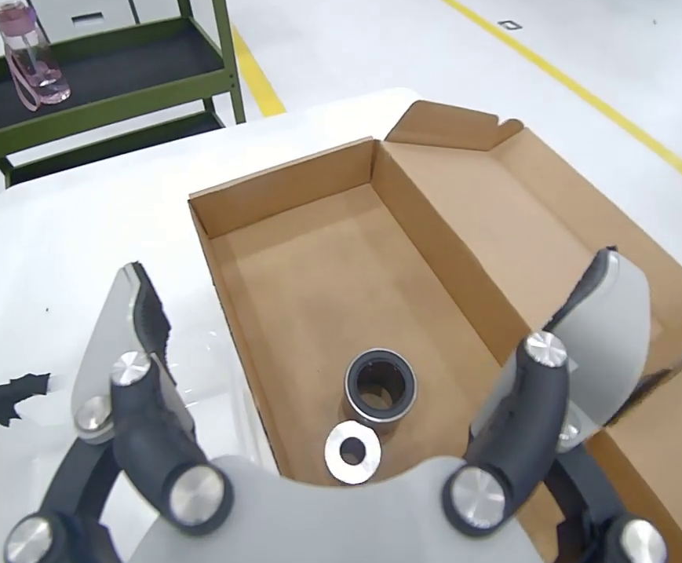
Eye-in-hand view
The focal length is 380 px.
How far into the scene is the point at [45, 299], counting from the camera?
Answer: approximately 15.2 inches
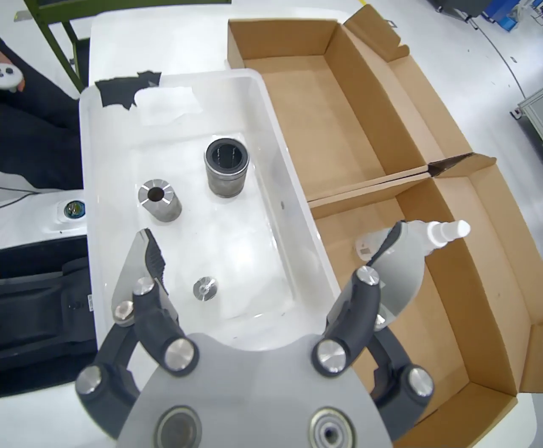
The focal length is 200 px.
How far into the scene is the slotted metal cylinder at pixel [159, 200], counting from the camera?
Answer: approximately 9.4 inches
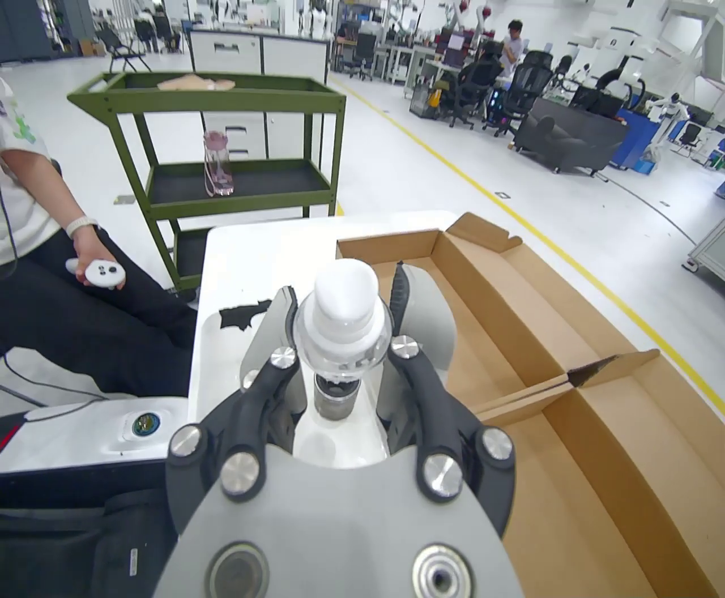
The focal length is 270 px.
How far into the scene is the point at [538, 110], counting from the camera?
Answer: approximately 114.9 inches
